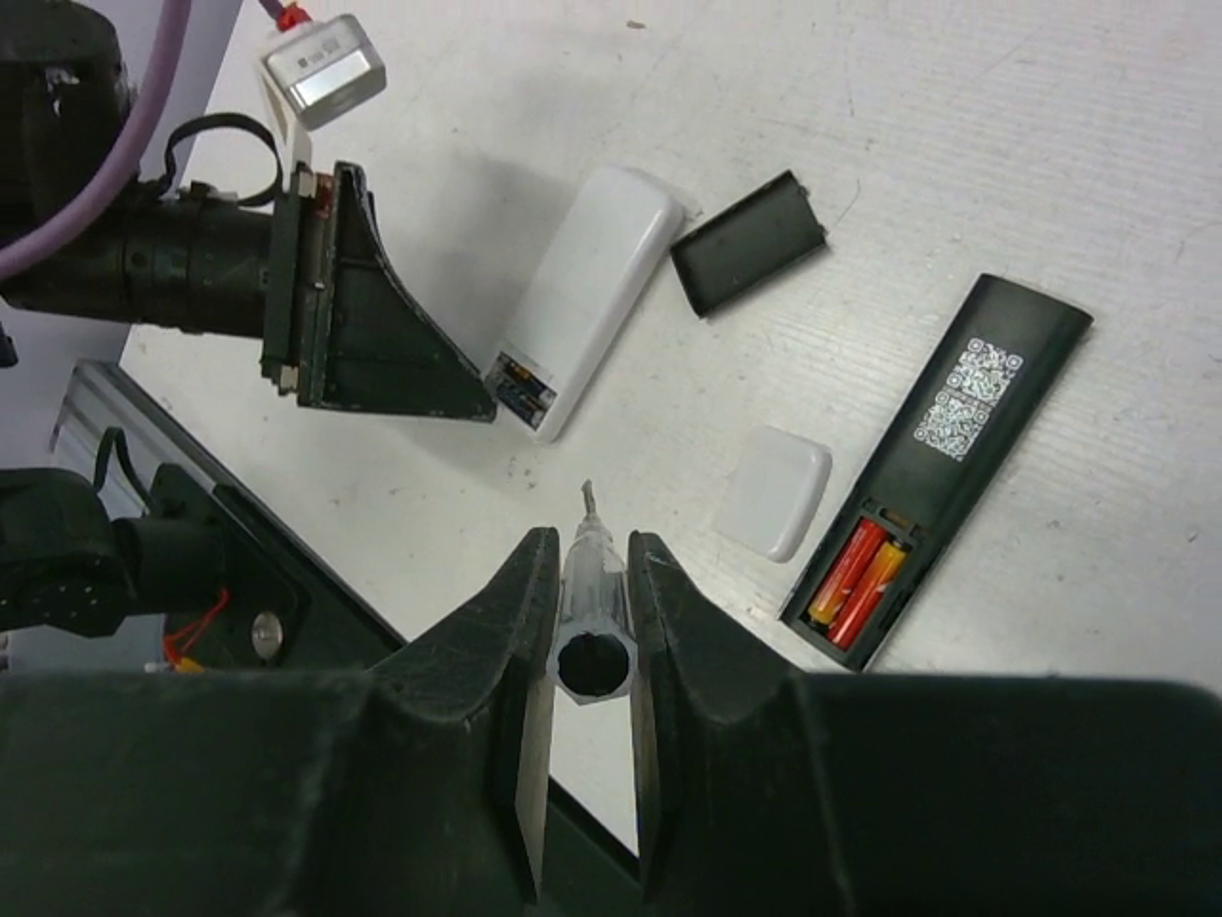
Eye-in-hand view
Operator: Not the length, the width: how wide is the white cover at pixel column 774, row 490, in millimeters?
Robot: 38 mm
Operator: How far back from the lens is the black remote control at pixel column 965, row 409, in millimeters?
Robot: 260 mm
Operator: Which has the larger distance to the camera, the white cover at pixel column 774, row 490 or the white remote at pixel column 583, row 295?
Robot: The white remote
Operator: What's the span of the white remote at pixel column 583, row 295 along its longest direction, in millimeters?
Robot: 128 mm
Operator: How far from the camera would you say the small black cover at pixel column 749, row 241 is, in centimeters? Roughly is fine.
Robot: 32 cm
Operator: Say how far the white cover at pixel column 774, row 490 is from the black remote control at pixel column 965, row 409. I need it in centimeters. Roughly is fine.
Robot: 8 cm
